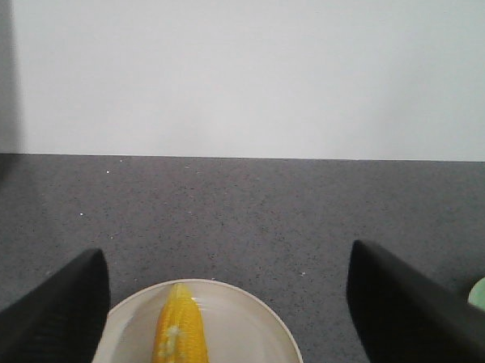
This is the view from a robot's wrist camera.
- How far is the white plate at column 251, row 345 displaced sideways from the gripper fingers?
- Right 2.8 cm.
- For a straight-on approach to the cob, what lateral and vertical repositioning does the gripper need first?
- Left 3.5 cm, then down 19.4 cm.
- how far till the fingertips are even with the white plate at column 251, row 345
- Roughly 18.9 cm.
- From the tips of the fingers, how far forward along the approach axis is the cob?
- Roughly 15.5 cm.
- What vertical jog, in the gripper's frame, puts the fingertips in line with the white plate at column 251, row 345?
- Down 21.8 cm.
